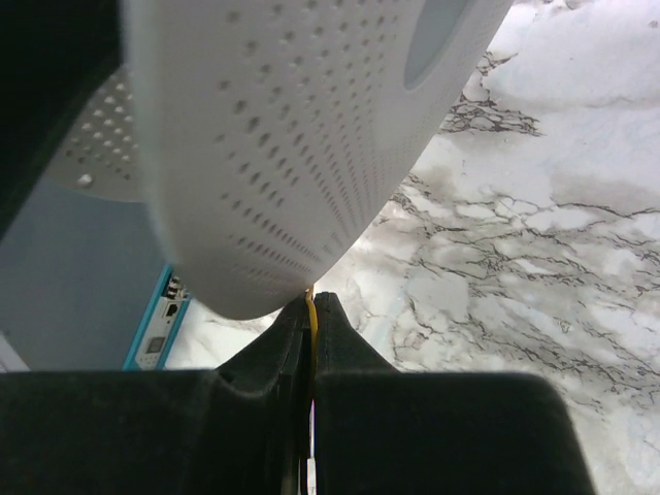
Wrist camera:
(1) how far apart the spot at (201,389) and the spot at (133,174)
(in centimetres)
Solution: approximately 11.5 cm
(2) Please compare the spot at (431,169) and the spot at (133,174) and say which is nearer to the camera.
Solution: the spot at (133,174)
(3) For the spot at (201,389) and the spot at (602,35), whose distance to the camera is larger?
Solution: the spot at (602,35)
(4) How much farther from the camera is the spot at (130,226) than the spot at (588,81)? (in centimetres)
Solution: approximately 11.9 cm
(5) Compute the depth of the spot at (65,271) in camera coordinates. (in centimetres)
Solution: approximately 39.9 cm
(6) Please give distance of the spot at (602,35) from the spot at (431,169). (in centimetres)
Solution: approximately 12.6 cm
